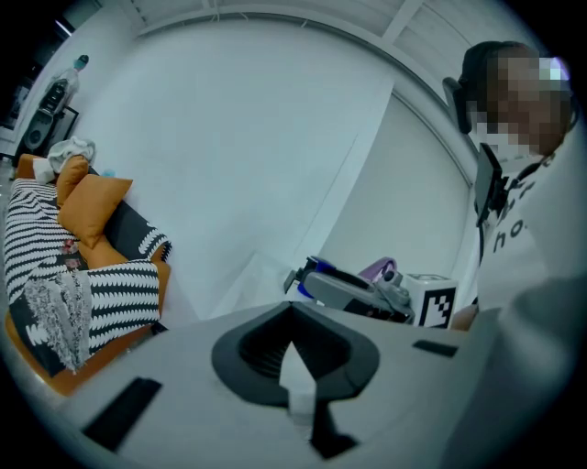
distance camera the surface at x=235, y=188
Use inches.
21.4 in.
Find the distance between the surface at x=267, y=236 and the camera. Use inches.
22.5 in.
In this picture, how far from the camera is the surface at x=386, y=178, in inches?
32.5 in.
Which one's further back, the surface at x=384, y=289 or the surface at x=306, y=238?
The surface at x=306, y=238.
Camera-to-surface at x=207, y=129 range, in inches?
19.5 in.
